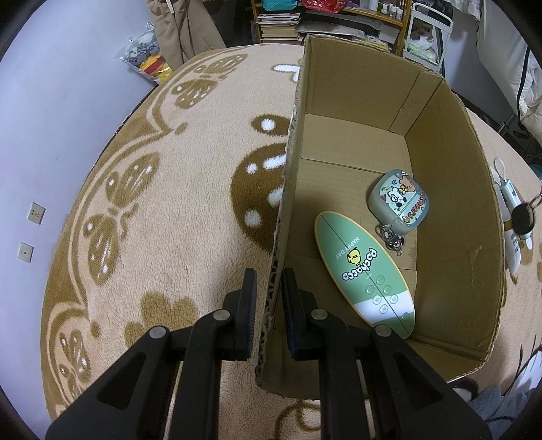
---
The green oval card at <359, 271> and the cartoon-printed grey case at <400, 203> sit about 2.8 inches from each other.
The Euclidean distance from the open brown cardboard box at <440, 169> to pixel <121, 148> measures 17.3 inches.
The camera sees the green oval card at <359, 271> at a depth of 6.3 inches.
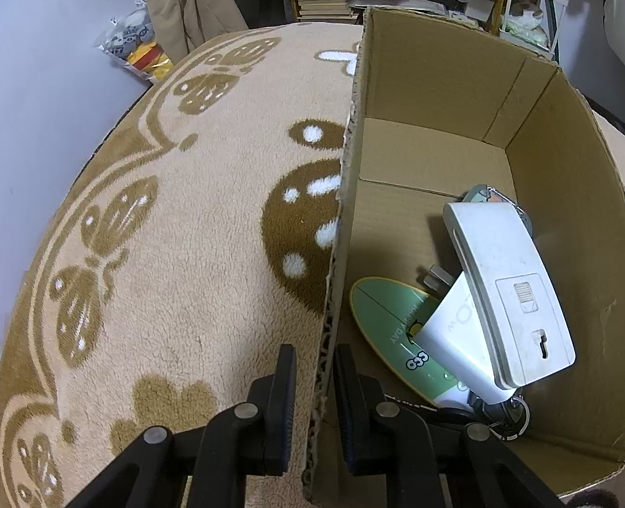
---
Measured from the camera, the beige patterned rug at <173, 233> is 8.6 inches away.
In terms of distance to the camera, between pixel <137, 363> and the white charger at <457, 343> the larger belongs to pixel <137, 363>.
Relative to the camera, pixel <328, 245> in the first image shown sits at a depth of 6.6 inches.
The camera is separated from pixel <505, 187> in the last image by 7.9 inches.
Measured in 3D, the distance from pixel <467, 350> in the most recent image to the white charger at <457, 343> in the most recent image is 0.3 inches.
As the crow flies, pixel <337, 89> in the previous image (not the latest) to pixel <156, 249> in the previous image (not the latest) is 10.0 inches.
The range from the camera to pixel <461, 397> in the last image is 5.6 inches.
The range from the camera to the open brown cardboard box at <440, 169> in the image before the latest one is 5.5 inches.
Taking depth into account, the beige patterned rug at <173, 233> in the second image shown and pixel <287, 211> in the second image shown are 3.7 inches apart.
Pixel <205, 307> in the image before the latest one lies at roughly 6.8 inches from the camera.
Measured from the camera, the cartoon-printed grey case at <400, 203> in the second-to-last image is 6.2 inches away.
